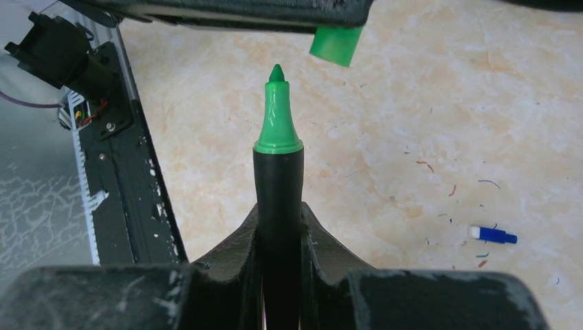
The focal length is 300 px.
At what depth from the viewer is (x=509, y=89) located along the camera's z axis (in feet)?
1.13

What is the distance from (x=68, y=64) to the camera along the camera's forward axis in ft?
1.38

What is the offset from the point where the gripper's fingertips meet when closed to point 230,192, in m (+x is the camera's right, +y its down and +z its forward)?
(-0.078, 0.014, 0.250)

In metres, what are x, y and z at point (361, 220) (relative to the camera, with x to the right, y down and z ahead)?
(0.081, 0.062, 0.344)

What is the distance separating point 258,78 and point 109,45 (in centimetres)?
32.0

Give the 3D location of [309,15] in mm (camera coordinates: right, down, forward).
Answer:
(6, -48, 95)

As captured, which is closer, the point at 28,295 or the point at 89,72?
the point at 28,295

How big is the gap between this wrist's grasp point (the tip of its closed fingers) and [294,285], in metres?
0.05

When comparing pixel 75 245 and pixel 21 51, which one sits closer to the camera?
pixel 21 51

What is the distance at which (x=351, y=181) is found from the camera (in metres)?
0.36

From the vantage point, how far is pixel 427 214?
327 mm

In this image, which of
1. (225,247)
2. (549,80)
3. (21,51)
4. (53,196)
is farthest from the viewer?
(53,196)

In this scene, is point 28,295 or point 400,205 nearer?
point 28,295

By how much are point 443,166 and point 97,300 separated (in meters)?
0.36

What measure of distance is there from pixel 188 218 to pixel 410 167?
29.4 centimetres

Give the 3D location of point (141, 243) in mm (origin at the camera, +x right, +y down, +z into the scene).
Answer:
(-207, 105, 409)

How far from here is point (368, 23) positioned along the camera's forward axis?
42.0 centimetres

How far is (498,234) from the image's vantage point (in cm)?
29.5

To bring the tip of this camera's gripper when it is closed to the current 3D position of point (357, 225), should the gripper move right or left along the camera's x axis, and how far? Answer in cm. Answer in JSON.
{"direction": "right", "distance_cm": 8.0}

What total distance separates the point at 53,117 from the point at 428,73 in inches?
24.57

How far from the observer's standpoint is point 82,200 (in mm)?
455

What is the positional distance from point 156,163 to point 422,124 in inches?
14.89

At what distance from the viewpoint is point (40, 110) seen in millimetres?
547

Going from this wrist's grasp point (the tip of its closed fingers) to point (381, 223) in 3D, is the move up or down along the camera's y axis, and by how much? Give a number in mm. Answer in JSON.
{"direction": "down", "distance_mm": 44}

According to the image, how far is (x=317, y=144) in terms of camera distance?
0.39 metres

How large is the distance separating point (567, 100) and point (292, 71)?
12.87 inches

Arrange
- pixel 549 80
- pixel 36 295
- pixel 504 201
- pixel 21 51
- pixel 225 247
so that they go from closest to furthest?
pixel 36 295, pixel 225 247, pixel 504 201, pixel 549 80, pixel 21 51
